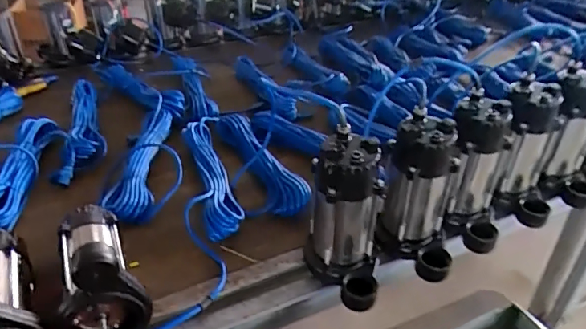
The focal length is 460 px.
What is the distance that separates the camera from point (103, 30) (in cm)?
148.2

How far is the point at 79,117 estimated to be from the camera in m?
1.108

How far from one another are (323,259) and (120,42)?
1.061m

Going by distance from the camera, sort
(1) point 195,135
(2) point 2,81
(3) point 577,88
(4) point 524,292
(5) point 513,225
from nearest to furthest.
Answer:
(3) point 577,88
(5) point 513,225
(1) point 195,135
(2) point 2,81
(4) point 524,292

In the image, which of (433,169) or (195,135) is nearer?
(433,169)

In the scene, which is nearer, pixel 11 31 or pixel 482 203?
pixel 482 203

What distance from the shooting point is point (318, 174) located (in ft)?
2.310

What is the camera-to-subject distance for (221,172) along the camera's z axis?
3.298ft

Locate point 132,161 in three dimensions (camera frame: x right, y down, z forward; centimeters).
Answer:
(-34.7, -0.6, 100.1)

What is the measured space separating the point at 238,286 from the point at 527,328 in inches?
17.96

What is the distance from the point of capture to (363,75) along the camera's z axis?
1.299 m

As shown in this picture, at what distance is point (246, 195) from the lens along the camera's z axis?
0.971m

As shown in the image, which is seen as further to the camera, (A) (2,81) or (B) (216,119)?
(A) (2,81)

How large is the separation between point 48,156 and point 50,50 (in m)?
0.624

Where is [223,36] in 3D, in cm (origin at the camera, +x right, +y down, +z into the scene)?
(-25.4, -46.9, 169.8)

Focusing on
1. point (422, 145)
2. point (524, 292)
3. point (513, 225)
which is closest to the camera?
point (422, 145)

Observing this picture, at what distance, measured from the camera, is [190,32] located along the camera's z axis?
1643mm

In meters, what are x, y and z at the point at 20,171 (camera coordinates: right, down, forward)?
(-0.599, 0.015, 1.020)

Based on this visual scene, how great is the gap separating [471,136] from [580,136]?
1.035 feet

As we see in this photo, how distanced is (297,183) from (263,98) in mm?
419

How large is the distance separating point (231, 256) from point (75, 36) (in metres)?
1.070

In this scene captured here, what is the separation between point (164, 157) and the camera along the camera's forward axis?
3.156 feet

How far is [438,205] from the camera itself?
773mm
